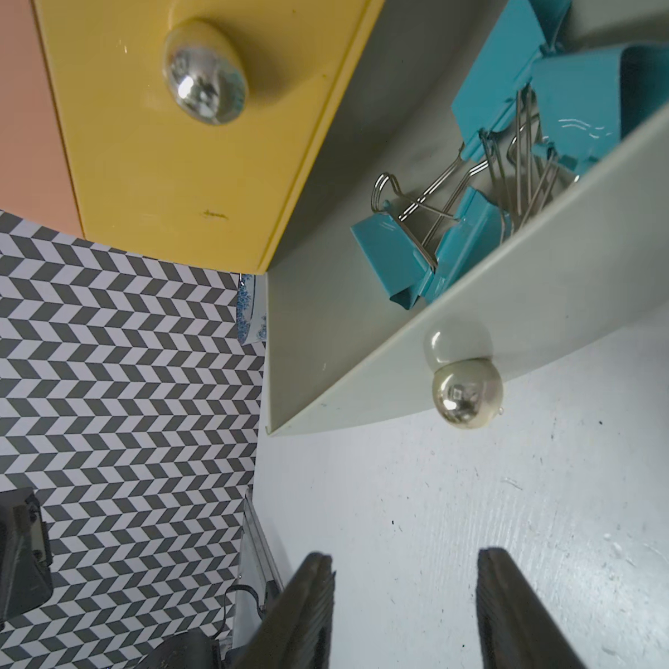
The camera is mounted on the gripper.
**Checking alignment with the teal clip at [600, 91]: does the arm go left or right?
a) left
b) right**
b)

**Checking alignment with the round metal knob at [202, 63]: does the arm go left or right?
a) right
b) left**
b)

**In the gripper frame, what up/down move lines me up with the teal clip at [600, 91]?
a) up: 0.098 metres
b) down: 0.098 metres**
a)

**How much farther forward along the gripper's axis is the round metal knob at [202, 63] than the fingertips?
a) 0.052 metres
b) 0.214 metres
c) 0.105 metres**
a)

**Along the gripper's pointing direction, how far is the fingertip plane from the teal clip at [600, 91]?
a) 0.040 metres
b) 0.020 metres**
a)

